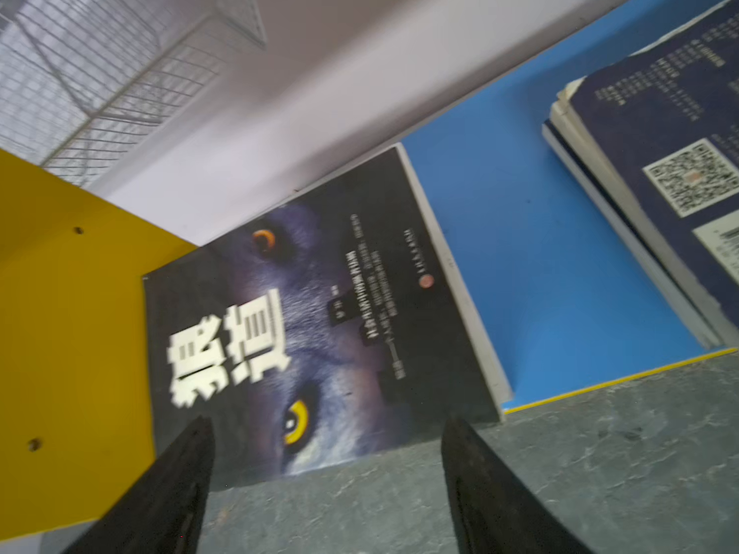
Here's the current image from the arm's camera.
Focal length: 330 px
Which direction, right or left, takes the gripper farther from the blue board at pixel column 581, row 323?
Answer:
Left
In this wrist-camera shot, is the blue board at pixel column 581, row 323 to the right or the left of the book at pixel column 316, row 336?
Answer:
Right
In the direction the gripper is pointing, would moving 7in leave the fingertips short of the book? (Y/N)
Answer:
N
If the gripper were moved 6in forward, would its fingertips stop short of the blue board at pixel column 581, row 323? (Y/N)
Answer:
N
